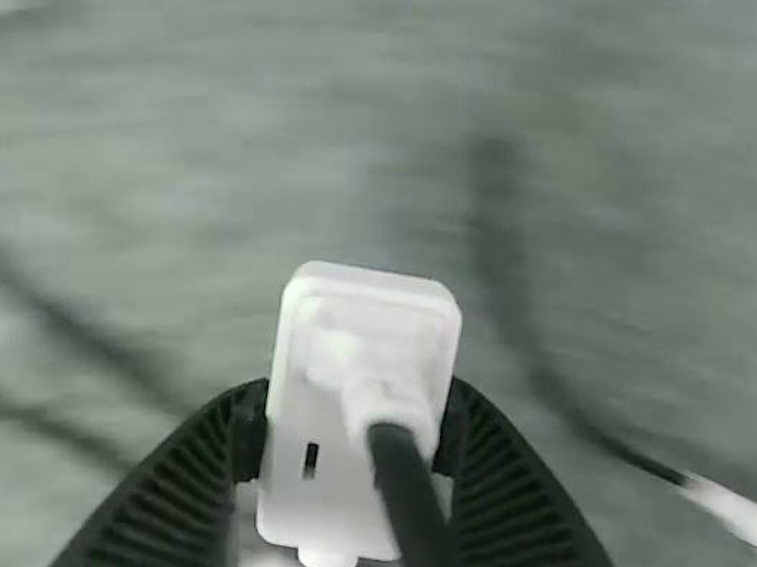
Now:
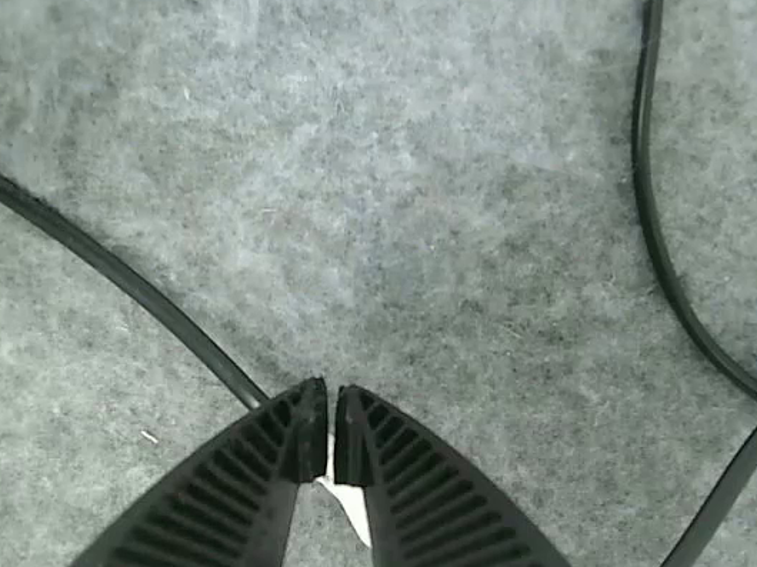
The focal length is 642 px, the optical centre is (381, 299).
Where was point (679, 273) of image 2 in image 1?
[570, 383]
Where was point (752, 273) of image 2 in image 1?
[630, 373]
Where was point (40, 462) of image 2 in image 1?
out of view
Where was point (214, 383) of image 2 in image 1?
hidden
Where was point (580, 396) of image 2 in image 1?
hidden
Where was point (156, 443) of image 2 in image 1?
out of view
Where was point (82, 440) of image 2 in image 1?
out of view
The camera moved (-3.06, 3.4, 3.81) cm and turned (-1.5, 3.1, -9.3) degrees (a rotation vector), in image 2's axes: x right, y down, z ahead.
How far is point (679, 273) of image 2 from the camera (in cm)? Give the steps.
Same point in image 1: (570, 383)
Lens distortion: small
With the camera's turn undone = (570, 383) rotated by (1.5, -3.1, 9.3) degrees = (518, 391)
Parallax in x = 518 - 679 = -161 px
Pixels from centre = 518 - 381 = 137 px
Depth = (focal length * move right - pixels from centre * move ahead) / parallax = (642 * (-3.06) - 137 * 3.81) / (-161) = (-1964.52 - 521.97) / (-161) = -2486.49 / (-161) = 15.4 cm
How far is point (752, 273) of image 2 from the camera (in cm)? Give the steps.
Same point in image 1: (630, 373)
Lens distortion: small
With the camera's turn undone = (630, 373) rotated by (1.5, -3.1, 9.3) degrees = (577, 390)
Parallax in x = 577 - 752 = -175 px
Pixels from centre = 577 - 381 = 196 px
Depth = (focal length * move right - pixels from centre * move ahead) / parallax = (642 * (-3.06) - 196 * 3.81) / (-175) = (-1964.52 - 746.76) / (-175) = -2711.28 / (-175) = 15.5 cm
